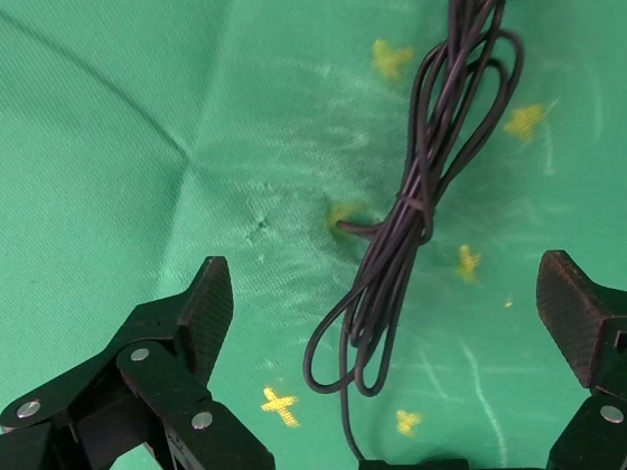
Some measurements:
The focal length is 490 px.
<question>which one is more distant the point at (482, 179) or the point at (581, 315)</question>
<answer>The point at (482, 179)</answer>
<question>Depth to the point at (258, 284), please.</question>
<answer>7.0 in</answer>
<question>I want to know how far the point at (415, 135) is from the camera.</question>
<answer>6.4 in</answer>
